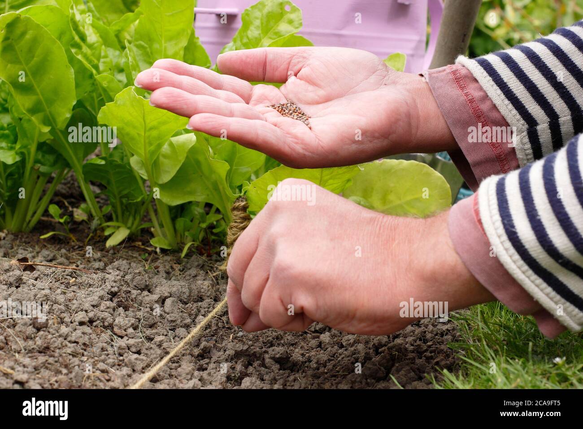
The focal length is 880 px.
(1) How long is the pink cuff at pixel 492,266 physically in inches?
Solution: Approximately 4.1 inches.
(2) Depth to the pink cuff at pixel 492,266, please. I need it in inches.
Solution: Approximately 22.2 inches.
